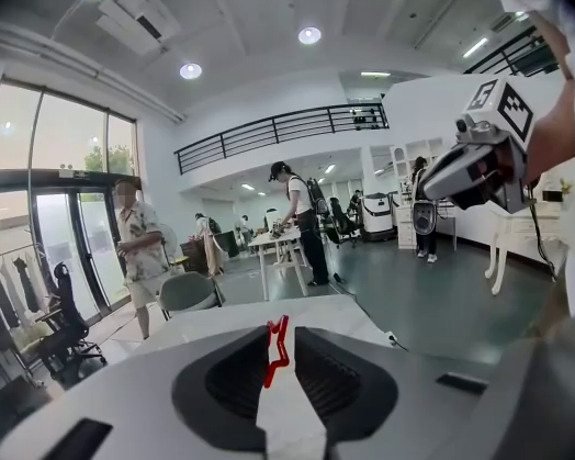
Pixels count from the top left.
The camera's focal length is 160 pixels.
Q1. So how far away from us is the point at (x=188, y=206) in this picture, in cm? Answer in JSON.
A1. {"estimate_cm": 482.2}

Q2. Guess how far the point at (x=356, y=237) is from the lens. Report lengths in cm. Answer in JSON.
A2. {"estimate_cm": 426.8}

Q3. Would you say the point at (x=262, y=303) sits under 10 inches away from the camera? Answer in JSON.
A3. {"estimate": false}

